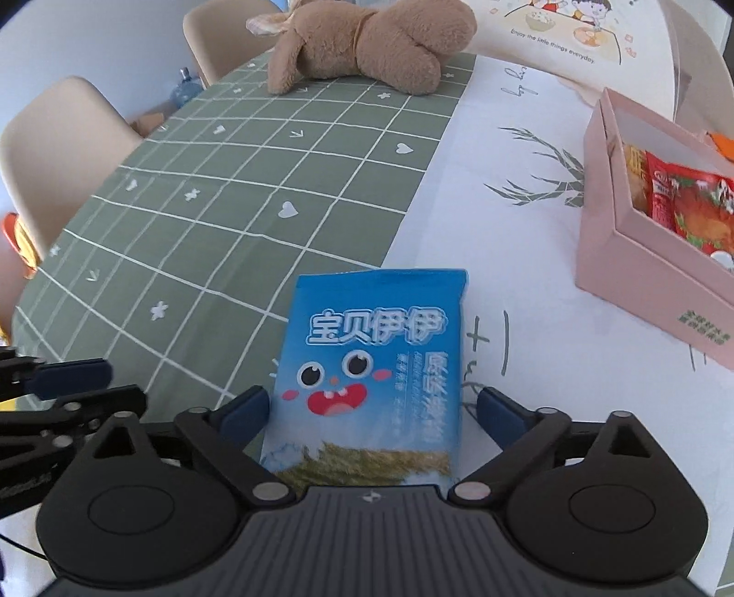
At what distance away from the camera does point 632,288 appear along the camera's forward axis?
0.514 feet

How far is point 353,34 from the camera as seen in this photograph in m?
0.277

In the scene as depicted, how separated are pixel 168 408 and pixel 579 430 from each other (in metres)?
0.191

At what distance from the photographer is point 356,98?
0.313 m

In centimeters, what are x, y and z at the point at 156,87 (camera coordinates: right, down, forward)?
(-125.0, -129.8, 139.5)

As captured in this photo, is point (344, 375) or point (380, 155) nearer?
point (344, 375)

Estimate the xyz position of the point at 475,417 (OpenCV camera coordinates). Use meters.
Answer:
(0.050, 0.051, 0.153)

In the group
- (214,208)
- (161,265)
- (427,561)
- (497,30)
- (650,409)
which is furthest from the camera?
(497,30)

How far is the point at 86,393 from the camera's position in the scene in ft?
0.362

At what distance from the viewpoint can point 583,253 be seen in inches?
7.24

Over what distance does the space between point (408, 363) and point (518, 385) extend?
0.061 meters

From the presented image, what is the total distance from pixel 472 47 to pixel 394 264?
39.5 cm

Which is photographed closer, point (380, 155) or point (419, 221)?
point (419, 221)

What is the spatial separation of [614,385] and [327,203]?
217mm

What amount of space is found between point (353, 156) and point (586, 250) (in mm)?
187

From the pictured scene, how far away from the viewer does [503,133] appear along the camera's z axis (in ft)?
0.880

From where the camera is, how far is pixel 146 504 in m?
0.044

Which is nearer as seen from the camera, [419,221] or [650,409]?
[650,409]

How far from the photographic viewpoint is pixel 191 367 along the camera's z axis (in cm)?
17.4

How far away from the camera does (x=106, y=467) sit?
0.051 metres

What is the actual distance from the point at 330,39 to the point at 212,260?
0.269 meters

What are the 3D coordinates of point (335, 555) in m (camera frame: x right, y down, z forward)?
(-0.005, 0.036, 0.041)

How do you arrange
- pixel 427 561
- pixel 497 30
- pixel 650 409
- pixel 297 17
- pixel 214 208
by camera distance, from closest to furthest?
pixel 427 561, pixel 650 409, pixel 214 208, pixel 297 17, pixel 497 30
